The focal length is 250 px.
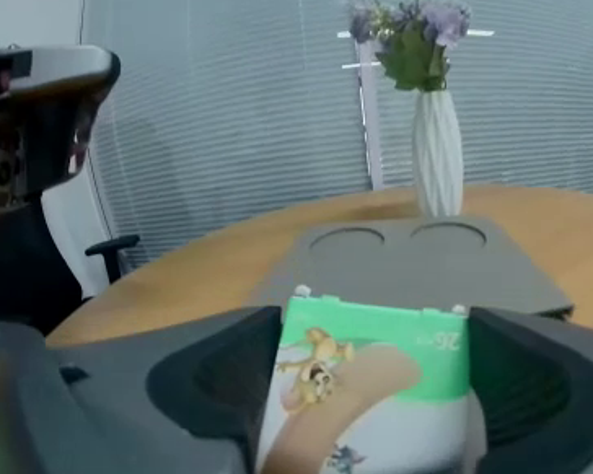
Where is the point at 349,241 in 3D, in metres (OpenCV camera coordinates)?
(0.055, 0.006, 0.260)

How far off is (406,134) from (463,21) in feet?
1.447

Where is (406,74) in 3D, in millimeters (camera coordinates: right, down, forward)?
(121, -193, 229)

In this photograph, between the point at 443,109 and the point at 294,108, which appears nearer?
the point at 443,109

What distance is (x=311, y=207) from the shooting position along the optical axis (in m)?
0.585

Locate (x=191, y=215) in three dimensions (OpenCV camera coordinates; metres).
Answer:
(-0.351, -0.062, 0.837)

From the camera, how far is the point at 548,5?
0.917 feet

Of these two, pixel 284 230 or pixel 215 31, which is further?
pixel 215 31

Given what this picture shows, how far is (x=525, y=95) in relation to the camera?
1.432 feet

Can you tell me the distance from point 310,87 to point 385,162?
29.6cm

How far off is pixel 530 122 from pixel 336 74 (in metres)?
0.619

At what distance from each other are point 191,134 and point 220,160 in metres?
0.127

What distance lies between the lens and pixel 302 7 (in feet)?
1.676

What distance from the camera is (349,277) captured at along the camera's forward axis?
0.198m

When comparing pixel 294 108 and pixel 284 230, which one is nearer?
pixel 284 230

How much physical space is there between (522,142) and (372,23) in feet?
2.205

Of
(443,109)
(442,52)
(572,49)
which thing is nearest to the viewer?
(442,52)

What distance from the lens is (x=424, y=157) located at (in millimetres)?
263

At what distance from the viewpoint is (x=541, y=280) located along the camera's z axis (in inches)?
4.63

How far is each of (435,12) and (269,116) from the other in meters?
0.548

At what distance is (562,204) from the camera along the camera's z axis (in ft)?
0.963

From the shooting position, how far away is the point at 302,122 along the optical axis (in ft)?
2.103

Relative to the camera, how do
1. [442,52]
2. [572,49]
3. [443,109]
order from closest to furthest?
[442,52] < [443,109] < [572,49]
